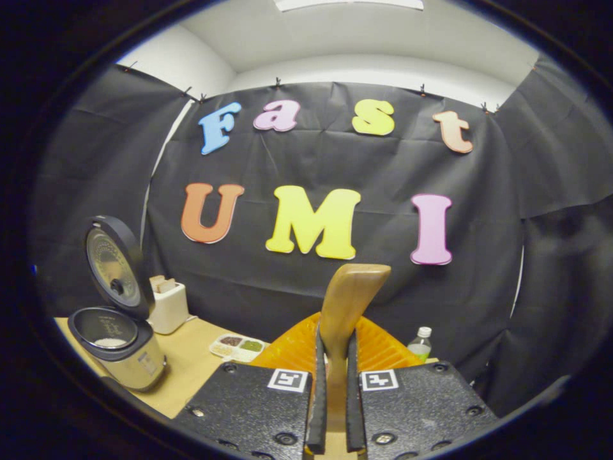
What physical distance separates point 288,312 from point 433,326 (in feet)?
1.829

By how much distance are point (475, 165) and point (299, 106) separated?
870 millimetres

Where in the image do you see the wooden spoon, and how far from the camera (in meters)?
[346, 306], 0.089 meters

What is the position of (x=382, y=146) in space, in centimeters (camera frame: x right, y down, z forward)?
(30.8, -39.8, 74.4)

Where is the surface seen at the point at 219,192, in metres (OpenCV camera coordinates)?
(-0.389, -0.187, 0.837)

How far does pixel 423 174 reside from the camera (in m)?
0.691

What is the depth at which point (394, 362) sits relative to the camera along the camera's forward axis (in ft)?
0.216

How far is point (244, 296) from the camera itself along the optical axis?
2.455ft

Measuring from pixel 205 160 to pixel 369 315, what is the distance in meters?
1.061

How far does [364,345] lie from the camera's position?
0.085 meters

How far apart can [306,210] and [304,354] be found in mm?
717

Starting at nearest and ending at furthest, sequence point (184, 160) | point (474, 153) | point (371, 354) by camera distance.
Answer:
point (371, 354)
point (474, 153)
point (184, 160)

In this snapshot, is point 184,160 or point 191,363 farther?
point 184,160

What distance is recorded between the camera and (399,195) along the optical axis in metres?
0.711

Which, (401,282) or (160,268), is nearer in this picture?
(401,282)

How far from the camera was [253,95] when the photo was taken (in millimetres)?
884

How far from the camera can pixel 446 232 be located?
61.7 cm

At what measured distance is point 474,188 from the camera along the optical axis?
603 mm
